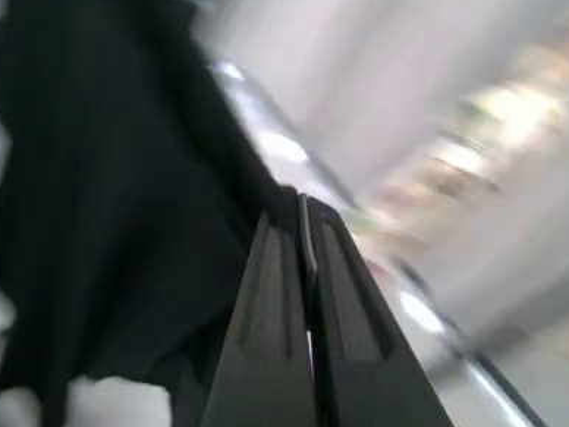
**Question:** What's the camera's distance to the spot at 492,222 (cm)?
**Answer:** 149cm

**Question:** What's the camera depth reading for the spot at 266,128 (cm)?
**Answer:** 183cm

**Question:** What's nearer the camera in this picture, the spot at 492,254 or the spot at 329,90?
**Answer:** the spot at 492,254

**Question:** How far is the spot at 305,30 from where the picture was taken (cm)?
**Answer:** 173cm

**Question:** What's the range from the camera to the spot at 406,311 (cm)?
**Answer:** 158cm

